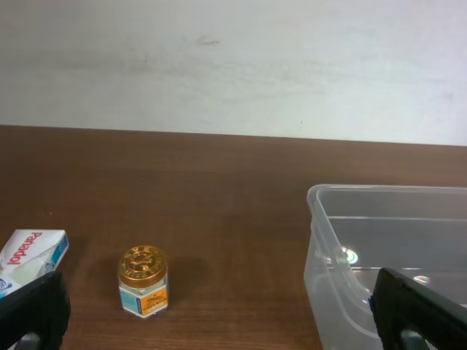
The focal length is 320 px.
> Position of the gold lid w.r.t. the fingertips, camera axes x right, y down, z forward, in cm.
[-6.7, 3.7, 16.7]
> so where's the jar relative to the camera? x, y, z please, in cm, axes x right, y down, z forward.
[-6.5, 8.5, 25.1]
